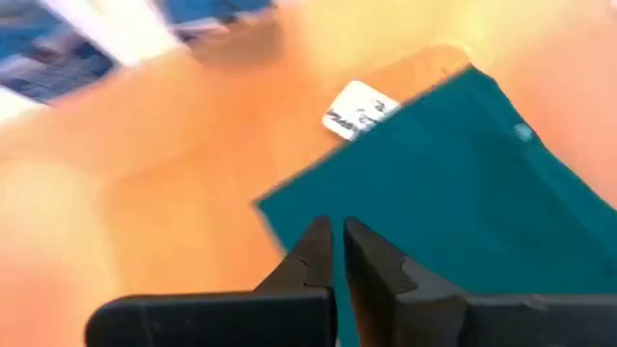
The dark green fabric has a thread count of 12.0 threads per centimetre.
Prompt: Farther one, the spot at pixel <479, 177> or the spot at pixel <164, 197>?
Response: spot at pixel <164, 197>

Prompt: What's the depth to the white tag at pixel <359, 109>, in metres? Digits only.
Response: 0.173

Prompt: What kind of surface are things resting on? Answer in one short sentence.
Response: They are on a smooth, orange-tan surface that looks like a wooden table.

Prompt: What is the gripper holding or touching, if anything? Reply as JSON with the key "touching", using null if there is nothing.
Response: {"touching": "dark green cloth"}

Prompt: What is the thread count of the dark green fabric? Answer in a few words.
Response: 12.0 threads per centimetre

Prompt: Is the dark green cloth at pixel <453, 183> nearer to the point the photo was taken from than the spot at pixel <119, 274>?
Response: Yes.

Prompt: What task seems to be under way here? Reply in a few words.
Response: Handling or folding fabric

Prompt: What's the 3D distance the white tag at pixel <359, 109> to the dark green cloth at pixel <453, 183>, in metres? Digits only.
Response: 0.068

